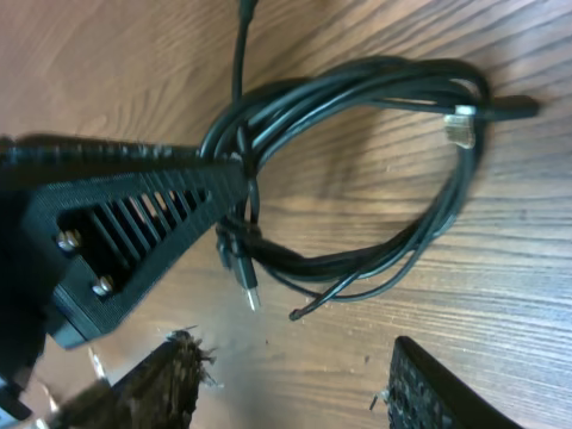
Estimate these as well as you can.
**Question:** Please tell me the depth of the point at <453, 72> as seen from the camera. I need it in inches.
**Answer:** About 7.3 inches from the camera.

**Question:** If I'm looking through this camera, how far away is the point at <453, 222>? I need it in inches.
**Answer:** Somewhere near 8.9 inches.

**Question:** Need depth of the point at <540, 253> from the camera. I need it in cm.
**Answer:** Approximately 20.1 centimeters.

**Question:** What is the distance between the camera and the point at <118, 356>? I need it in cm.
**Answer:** I'd say 77.3 centimeters.

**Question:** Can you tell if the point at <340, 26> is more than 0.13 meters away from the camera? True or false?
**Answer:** True

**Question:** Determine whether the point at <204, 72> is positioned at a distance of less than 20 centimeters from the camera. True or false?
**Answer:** False

